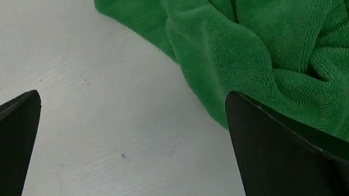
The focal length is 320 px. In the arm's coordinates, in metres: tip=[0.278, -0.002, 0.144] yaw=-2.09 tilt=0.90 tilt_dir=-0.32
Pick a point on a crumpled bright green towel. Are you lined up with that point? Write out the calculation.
Crumpled bright green towel: at (252, 15)
Going straight down, the gripper lands at: (173, 81)
Offset right in the image ~ 0.060 m
Offset up in the image ~ 0.048 m
Image right, in the arm's axes = (cos(yaw), sin(yaw)) = (cos(-2.09), sin(-2.09)) = (-0.496, -0.868)
Image up, in the arm's axes = (-sin(yaw), cos(yaw)) = (0.868, -0.496)
Move = offset right * image right + offset up * image up = 0.060 * (-0.496, -0.868) + 0.048 * (0.868, -0.496) = (0.012, -0.076) m
Target = tip + move = (0.278, -0.002) + (0.012, -0.076) = (0.290, -0.078) m
Length of the move = sqrt(0.012**2 + (-0.076)**2) = 0.077 m
Lined up (within 0.02 m)? 0.077 >= 0.02, so no
